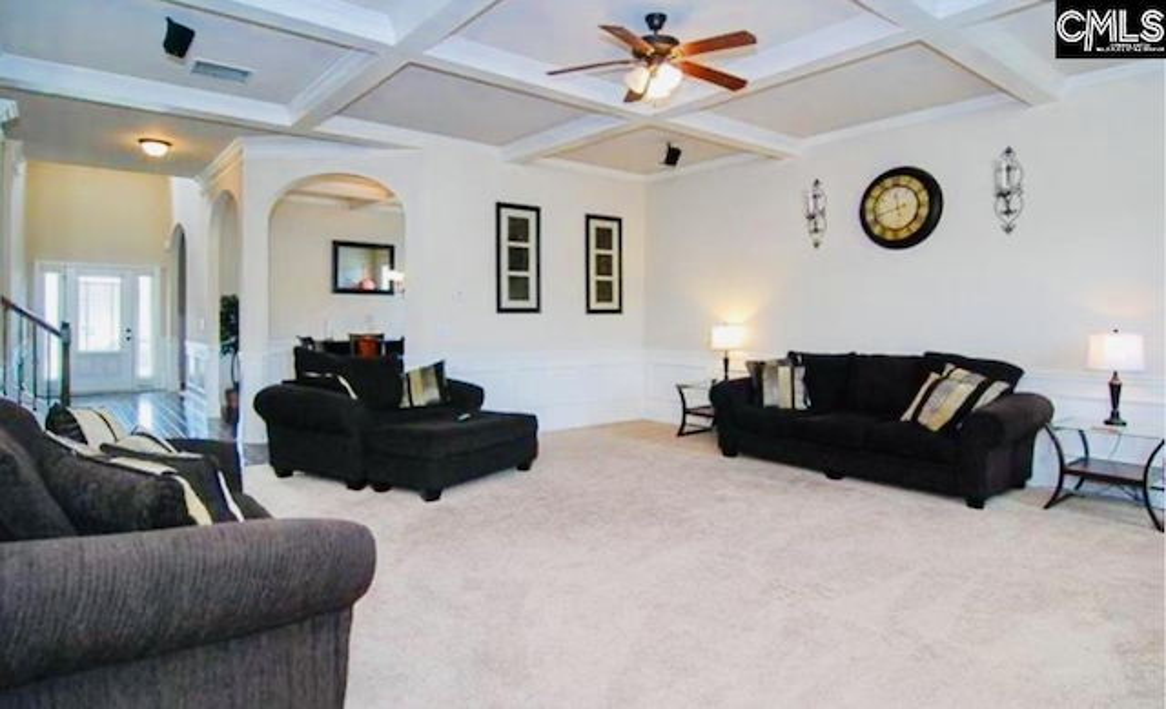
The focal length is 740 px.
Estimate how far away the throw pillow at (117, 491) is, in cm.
170.0
